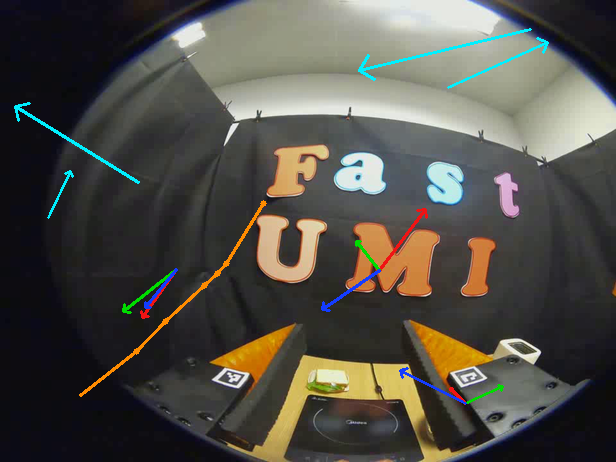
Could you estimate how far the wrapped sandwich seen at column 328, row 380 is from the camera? around 48.8 cm
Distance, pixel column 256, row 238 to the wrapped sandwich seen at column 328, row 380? around 67.6 cm
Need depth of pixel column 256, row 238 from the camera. around 86.1 cm
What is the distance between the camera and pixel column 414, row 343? around 9.4 cm
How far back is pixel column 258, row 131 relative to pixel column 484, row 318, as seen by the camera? around 42.2 cm
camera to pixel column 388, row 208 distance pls around 75.6 cm
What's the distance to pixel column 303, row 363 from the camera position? around 65.3 cm
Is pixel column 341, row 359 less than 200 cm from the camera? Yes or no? yes
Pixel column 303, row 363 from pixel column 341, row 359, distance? around 18.7 cm
